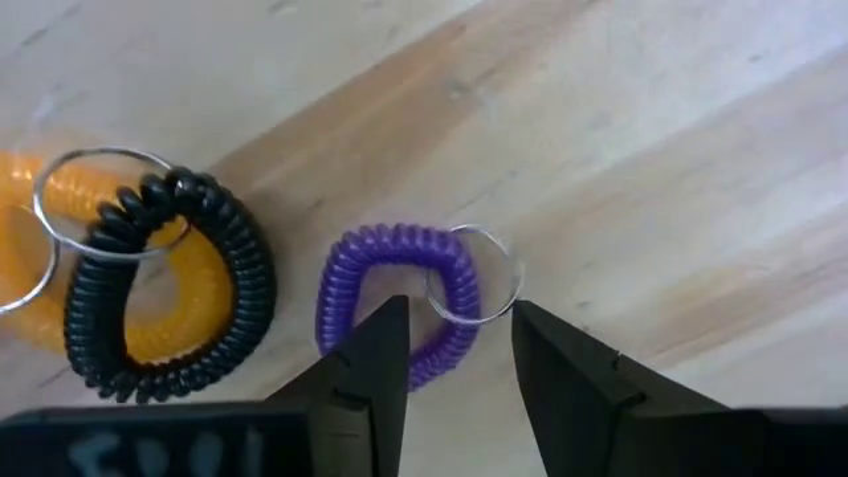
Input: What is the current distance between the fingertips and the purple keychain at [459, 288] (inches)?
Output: 0.4 inches
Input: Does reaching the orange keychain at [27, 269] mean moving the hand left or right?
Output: Left
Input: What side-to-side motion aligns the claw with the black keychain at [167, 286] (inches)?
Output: Left: 2.8 inches
